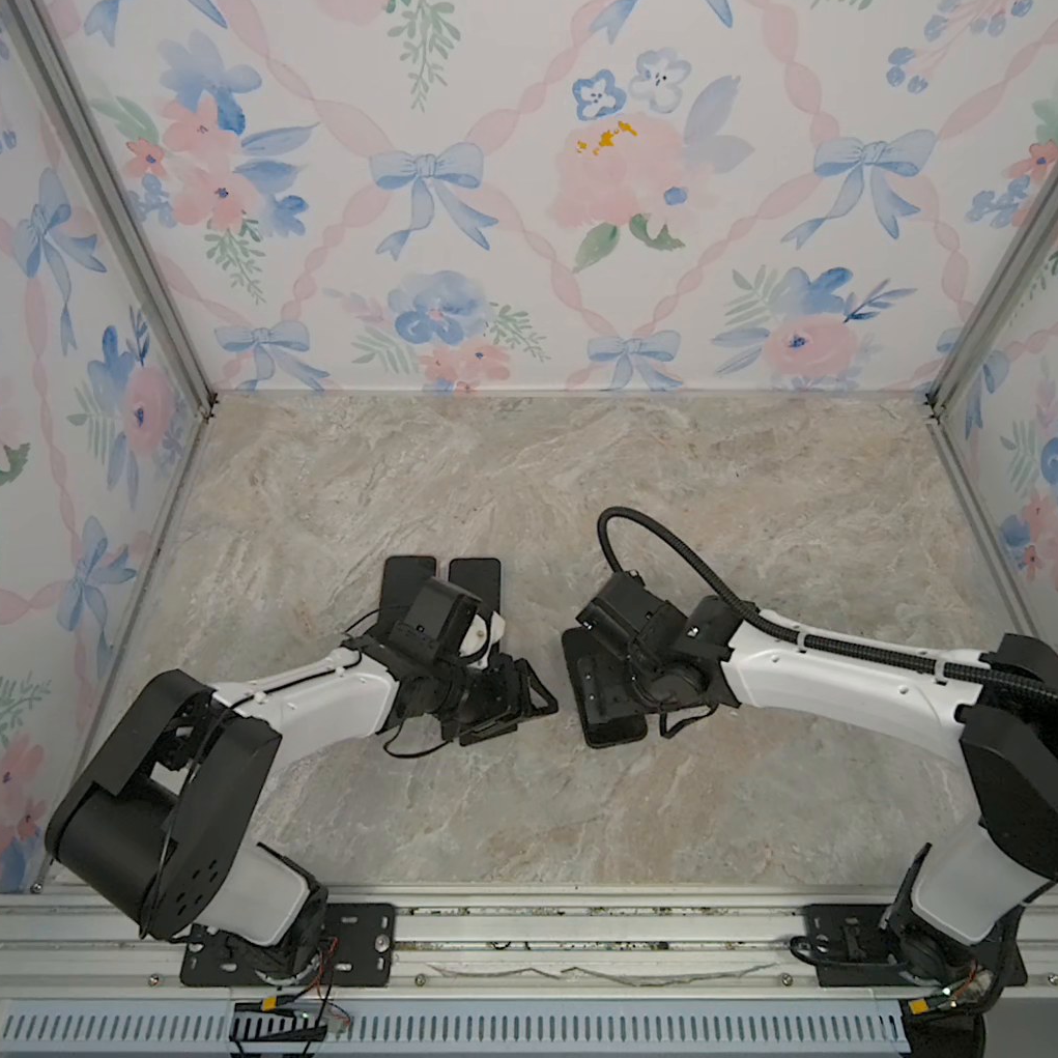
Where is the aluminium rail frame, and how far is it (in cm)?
(470, 972), 74.5 cm
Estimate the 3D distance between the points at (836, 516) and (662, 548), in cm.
25.7
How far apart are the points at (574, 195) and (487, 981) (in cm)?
89.8
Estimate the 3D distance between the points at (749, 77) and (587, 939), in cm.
95.6
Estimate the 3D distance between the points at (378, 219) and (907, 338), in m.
0.807
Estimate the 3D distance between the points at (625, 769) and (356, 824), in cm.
29.9
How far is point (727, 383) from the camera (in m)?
1.266
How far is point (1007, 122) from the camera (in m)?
0.931
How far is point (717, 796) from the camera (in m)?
0.855
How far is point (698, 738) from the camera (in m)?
0.893
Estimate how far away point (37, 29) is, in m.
0.817
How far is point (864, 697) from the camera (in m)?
0.521
